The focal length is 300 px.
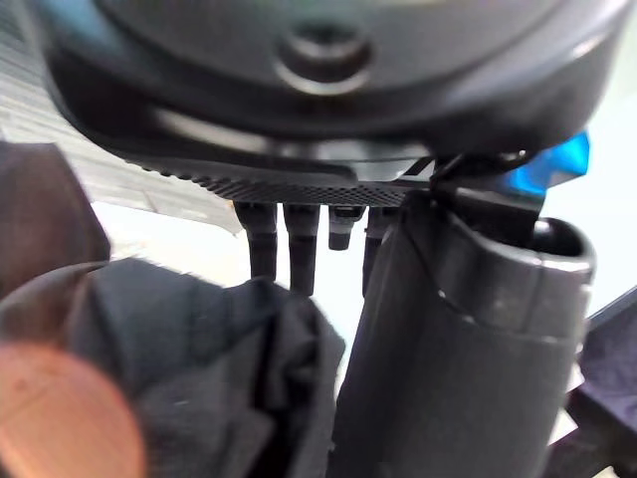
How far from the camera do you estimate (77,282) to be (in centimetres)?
8.7

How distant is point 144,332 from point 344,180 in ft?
0.230

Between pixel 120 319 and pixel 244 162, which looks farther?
pixel 120 319

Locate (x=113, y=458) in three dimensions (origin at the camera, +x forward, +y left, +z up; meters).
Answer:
(0.071, 0.052, -0.048)

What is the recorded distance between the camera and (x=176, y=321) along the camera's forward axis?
0.088m

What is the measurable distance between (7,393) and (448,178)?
117 mm

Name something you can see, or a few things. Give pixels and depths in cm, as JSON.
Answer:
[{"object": "black cloth", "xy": [200, 369], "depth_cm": 8.2}]

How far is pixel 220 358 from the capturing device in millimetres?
85

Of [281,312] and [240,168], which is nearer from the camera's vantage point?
[240,168]

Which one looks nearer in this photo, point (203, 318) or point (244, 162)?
point (244, 162)

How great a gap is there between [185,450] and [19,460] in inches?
1.43

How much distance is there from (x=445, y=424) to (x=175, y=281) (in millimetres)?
83

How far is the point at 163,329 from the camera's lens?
86mm

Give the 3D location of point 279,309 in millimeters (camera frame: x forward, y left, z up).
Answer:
(93, 16, -17)

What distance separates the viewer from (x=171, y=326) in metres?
0.087

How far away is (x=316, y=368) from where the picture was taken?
0.275ft

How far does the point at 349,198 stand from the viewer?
0.088m

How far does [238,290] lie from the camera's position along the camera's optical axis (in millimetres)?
97
